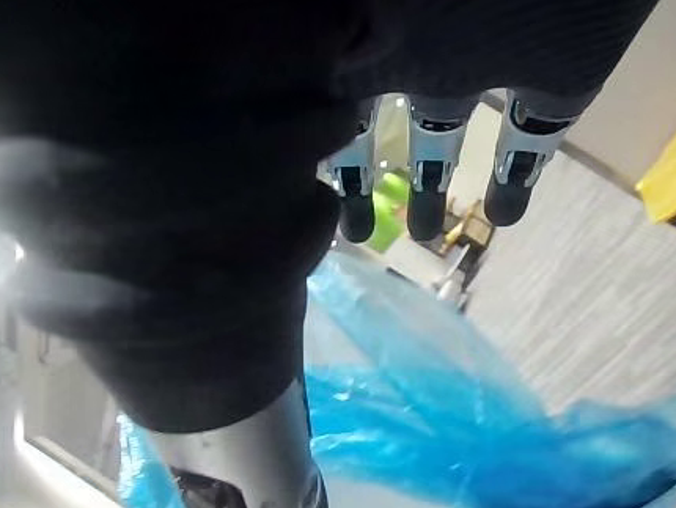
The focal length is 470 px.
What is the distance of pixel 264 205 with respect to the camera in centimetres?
4.9

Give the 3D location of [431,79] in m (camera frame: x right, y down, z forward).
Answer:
(0.013, -0.023, 0.066)

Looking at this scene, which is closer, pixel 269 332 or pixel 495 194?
pixel 269 332

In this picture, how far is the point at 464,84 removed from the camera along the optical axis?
0.222 ft

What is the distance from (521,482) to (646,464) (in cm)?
5.3

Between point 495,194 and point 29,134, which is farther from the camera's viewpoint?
point 495,194

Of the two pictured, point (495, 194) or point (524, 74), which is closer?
point (524, 74)

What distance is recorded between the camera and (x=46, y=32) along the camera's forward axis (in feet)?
0.125

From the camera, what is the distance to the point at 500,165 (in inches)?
4.92

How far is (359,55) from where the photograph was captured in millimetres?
54

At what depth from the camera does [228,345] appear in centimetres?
5.4

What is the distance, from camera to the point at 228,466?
0.065 metres

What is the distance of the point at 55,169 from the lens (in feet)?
0.138

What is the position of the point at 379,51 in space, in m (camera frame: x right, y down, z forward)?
(0.005, -0.022, 0.056)

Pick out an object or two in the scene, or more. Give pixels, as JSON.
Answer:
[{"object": "blue bag", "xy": [505, 444]}]

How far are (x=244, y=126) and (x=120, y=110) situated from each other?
0.033ft

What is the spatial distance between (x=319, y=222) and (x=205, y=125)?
0.017 meters
